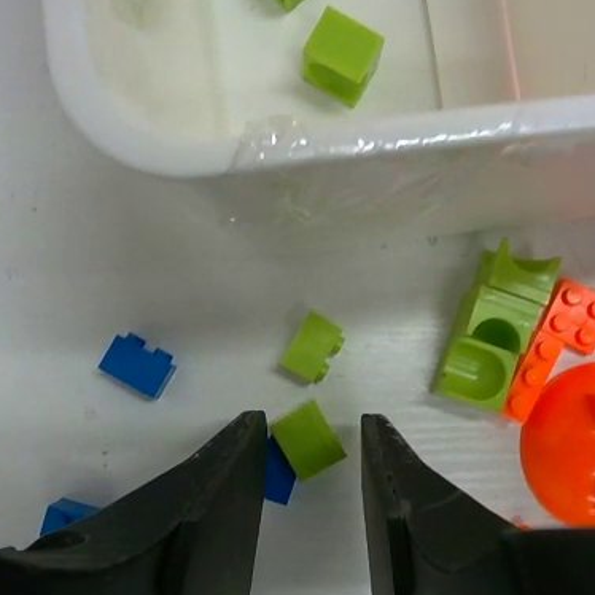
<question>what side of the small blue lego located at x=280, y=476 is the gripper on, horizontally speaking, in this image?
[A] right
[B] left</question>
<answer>[A]</answer>
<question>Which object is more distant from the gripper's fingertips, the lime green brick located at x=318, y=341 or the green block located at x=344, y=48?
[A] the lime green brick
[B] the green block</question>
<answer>[B]</answer>
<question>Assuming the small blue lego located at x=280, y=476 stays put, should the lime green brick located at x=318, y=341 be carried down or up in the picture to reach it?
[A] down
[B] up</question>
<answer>[A]</answer>
